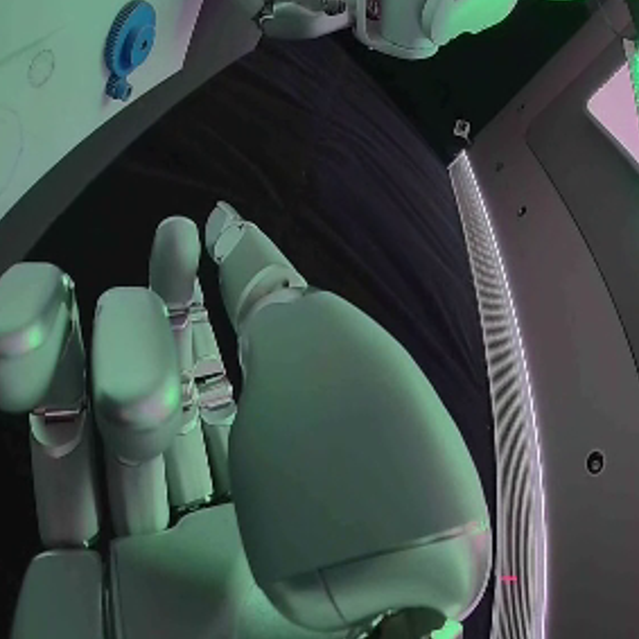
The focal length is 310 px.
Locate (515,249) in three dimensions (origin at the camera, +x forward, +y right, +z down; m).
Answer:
(1.760, 1.283, -0.356)

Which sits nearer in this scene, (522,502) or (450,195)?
(522,502)

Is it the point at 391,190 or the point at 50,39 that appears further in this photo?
the point at 391,190

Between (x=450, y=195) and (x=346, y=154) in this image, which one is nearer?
(x=346, y=154)

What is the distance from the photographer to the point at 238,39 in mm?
500

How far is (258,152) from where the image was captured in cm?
101.5

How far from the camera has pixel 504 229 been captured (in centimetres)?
191.5

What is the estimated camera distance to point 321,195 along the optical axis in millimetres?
1140

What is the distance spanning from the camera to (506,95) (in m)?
2.52

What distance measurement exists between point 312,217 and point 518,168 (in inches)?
79.63

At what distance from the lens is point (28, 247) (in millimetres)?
206

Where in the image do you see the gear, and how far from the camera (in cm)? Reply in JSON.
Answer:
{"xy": [132, 23], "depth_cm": 17.3}

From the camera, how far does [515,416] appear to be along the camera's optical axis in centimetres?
126.8

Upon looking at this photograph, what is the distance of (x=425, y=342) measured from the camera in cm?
118.5

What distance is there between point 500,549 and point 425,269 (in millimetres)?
1039

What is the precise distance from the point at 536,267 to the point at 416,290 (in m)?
0.92

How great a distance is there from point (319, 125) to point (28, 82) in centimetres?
146.5

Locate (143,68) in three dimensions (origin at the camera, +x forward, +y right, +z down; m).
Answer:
(0.252, -0.184, -0.226)
